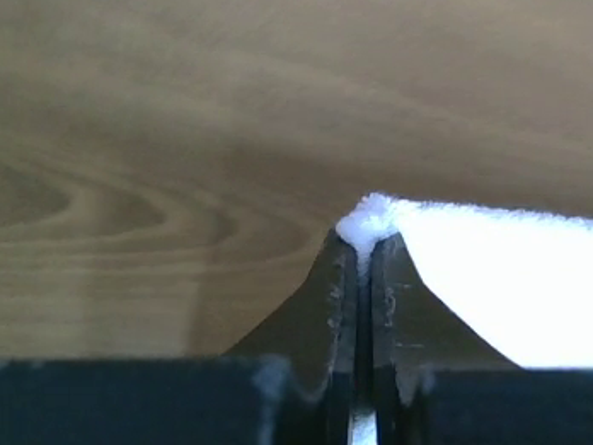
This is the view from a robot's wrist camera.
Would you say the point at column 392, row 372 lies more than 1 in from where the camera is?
Yes
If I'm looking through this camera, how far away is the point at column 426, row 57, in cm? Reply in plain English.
The depth of the point at column 426, row 57 is 24.4 cm.
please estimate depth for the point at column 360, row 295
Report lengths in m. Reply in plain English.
In camera coordinates, the point at column 360, row 295 has a depth of 0.107 m.
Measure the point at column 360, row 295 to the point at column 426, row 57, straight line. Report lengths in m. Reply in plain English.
distance from the point at column 360, row 295 to the point at column 426, row 57 is roughly 0.161 m
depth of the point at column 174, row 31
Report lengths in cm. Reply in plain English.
From the lens, the point at column 174, row 31 is about 20.7 cm away.
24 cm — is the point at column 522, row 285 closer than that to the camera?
Yes
